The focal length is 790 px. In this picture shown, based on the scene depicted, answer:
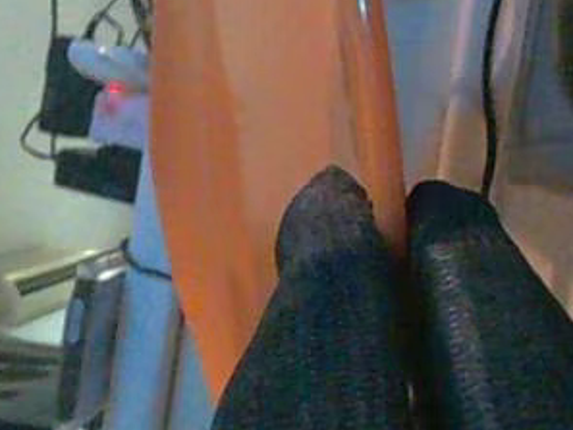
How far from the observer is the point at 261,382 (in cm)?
6.5

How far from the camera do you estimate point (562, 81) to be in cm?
40.6

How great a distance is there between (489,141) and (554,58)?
11.0cm

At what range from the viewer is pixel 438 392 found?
2.61 inches

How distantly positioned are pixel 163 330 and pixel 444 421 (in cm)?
51.3

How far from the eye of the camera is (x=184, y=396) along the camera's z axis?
578 mm

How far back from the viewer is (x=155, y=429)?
581 mm

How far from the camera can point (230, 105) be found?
0.619ft

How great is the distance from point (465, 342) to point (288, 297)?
0.02 meters

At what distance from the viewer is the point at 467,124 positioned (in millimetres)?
534

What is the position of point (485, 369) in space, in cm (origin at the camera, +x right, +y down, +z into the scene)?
(1.6, 1.3, 6.3)

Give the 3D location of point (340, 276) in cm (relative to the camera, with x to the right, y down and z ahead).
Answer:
(0.5, 0.6, 7.3)

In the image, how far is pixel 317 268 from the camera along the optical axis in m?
0.07

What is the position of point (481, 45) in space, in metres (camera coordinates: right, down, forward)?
(0.134, -0.115, 0.526)

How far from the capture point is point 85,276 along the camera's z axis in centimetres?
53.6
